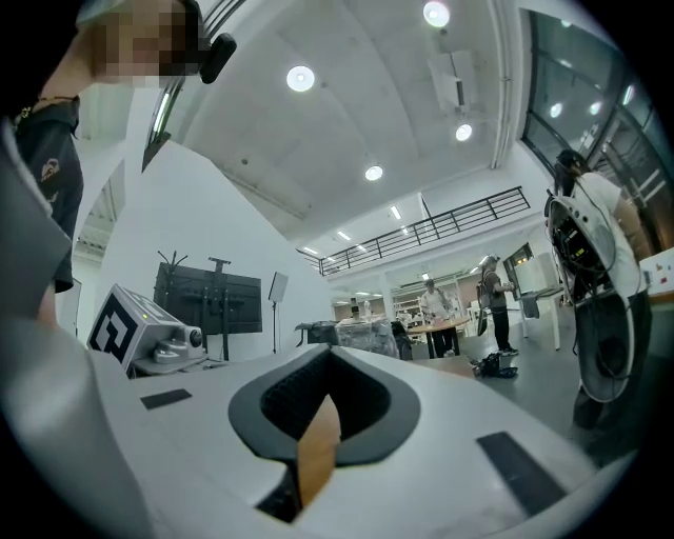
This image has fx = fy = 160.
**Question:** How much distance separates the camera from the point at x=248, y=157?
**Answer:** 384.5 centimetres

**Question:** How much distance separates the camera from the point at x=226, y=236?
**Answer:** 189.0 centimetres

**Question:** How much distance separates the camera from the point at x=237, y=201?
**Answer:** 224.0 centimetres

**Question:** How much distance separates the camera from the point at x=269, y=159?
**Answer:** 407.4 centimetres

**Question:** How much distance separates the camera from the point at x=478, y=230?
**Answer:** 333.5 centimetres

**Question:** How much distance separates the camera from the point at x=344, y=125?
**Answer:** 338.3 centimetres

